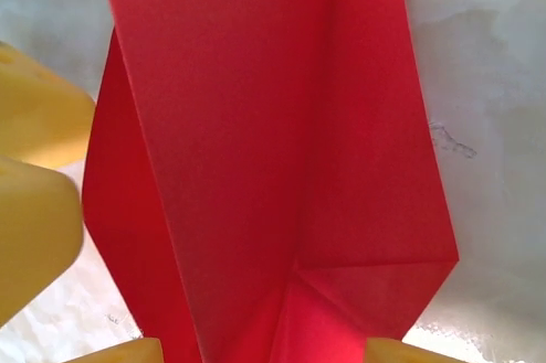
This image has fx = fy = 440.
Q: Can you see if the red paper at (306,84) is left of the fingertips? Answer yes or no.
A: no
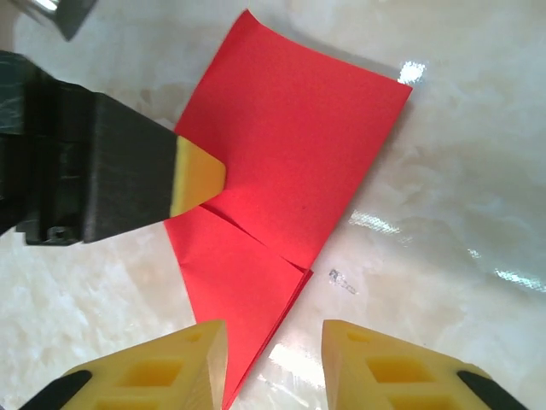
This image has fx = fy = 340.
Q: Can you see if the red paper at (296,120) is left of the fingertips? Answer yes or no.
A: no
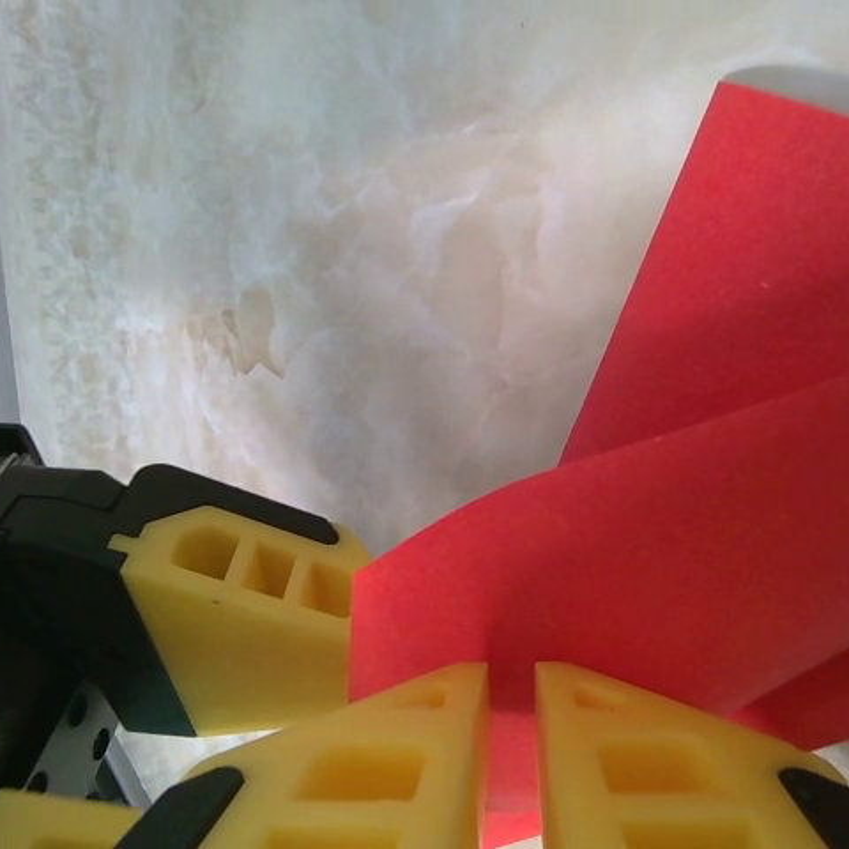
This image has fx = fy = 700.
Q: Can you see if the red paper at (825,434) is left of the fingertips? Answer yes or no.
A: no
